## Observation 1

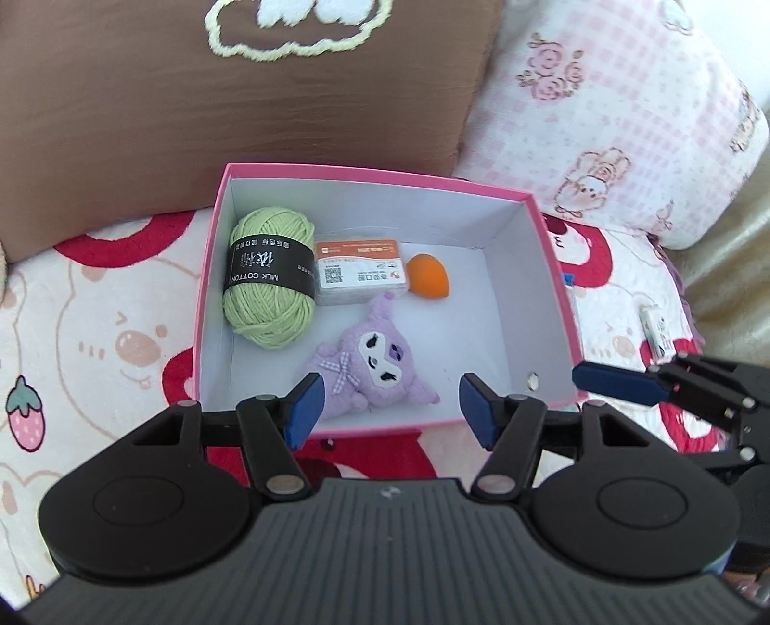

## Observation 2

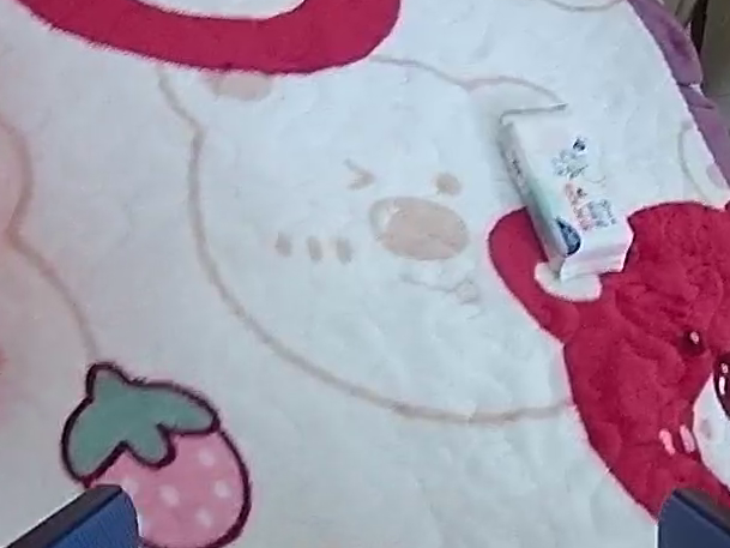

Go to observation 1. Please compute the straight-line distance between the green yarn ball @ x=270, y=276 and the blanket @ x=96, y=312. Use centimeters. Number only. 20.5
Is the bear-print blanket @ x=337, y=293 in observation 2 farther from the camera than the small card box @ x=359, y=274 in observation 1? Yes.
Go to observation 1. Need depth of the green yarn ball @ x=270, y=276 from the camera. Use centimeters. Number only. 25.9
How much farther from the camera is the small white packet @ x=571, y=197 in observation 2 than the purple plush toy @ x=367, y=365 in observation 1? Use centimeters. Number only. 14.2
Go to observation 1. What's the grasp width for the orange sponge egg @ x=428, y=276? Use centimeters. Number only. 4.1
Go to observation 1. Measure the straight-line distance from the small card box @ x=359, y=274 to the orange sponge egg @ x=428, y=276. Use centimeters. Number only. 6.7
